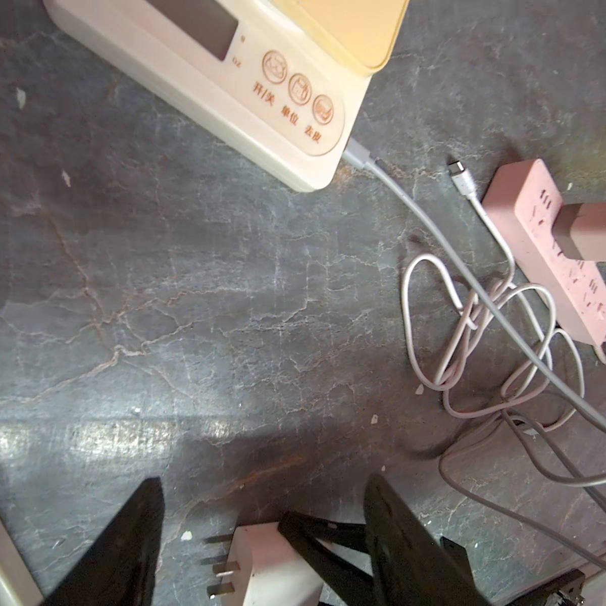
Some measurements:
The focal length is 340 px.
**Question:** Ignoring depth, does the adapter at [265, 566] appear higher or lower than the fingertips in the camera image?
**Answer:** lower

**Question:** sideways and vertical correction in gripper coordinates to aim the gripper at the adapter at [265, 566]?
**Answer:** right by 0.1 cm; down by 12.2 cm

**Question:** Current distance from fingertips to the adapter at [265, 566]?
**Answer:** 13.0 cm

